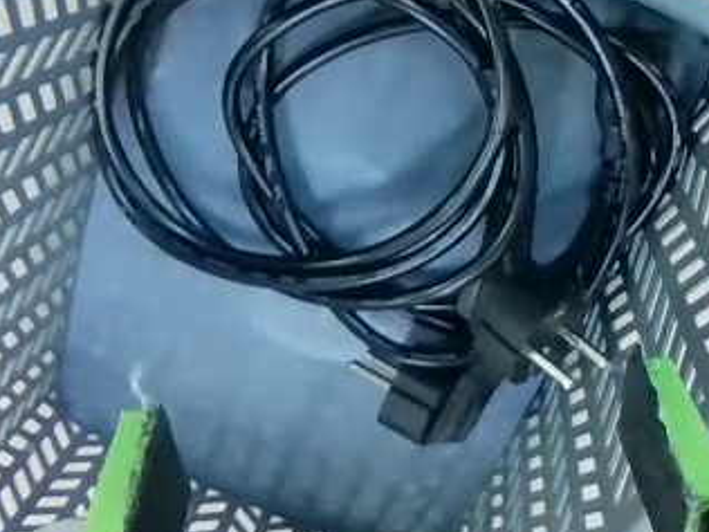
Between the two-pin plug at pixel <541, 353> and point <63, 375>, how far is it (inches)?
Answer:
9 in
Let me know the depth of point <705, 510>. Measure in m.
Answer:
0.10 m
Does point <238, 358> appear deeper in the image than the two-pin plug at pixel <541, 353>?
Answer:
yes
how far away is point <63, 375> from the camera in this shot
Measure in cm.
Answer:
38 cm
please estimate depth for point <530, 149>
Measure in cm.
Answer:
24 cm
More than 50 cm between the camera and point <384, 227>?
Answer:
no
